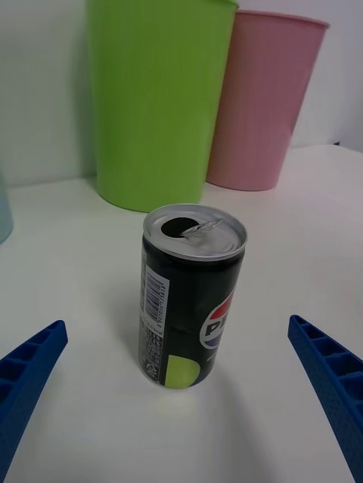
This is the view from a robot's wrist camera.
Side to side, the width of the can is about 4.8 cm.
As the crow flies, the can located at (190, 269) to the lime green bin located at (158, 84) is 23.2 cm.
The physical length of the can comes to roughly 11.2 cm.
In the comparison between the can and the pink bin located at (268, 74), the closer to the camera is the can.
